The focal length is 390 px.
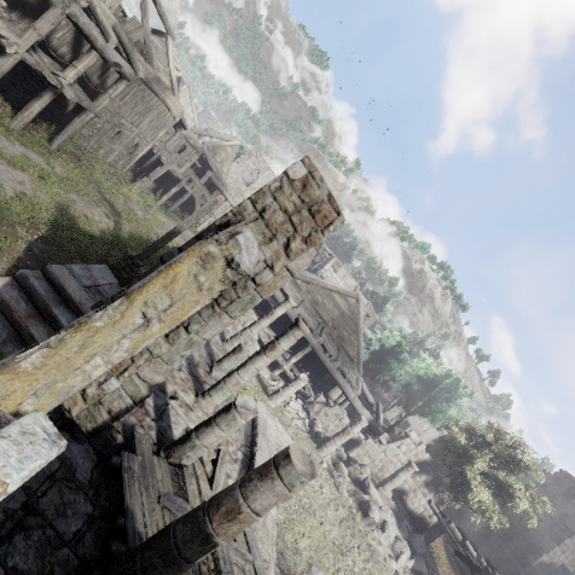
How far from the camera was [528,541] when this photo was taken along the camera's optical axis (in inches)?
1003

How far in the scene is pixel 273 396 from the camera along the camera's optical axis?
1902 cm

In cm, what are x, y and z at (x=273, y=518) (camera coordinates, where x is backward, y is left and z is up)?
(-1051, 38, -615)

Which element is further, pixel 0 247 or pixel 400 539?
pixel 400 539

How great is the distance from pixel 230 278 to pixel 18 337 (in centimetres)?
561

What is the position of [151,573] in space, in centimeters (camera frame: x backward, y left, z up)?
(-475, 164, -343)

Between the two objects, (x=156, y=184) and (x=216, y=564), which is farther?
(x=156, y=184)

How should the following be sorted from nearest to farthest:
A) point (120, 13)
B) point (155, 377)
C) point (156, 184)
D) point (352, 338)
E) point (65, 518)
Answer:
point (65, 518)
point (155, 377)
point (120, 13)
point (352, 338)
point (156, 184)

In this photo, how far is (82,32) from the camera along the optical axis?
13257mm

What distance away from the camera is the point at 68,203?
13534 millimetres

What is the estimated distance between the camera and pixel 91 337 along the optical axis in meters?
4.86

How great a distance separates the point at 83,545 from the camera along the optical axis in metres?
5.52

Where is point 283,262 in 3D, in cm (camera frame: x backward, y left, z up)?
(-654, 8, 43)

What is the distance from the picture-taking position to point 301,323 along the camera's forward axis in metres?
11.6

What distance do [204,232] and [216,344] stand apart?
12204 millimetres

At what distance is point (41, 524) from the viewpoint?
5.14m

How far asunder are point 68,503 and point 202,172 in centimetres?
3494

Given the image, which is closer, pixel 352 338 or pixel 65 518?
pixel 65 518

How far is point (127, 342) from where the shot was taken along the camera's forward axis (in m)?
5.24

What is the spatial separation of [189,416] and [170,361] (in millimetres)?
4291

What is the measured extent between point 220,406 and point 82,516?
24.2ft

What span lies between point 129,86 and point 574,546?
37.4 m

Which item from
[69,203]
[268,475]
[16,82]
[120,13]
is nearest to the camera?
[268,475]
